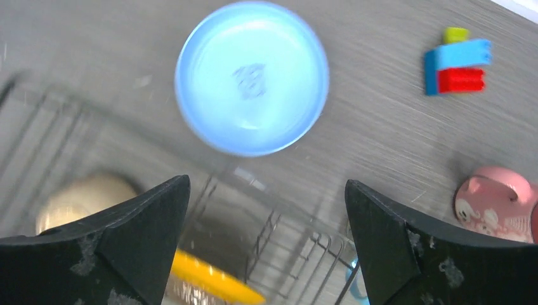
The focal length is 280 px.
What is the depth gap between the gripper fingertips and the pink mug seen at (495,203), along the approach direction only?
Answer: The pink mug seen at (495,203) is 8.5 centimeters ahead.
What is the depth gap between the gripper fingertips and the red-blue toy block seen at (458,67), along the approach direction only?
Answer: The red-blue toy block seen at (458,67) is 24.1 centimeters ahead.
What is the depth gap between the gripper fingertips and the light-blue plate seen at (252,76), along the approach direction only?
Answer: The light-blue plate seen at (252,76) is 24.7 centimeters ahead.
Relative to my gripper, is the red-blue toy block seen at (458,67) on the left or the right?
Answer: Hmm, right.
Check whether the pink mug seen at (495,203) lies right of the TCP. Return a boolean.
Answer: True
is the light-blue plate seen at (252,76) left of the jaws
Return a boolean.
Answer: True
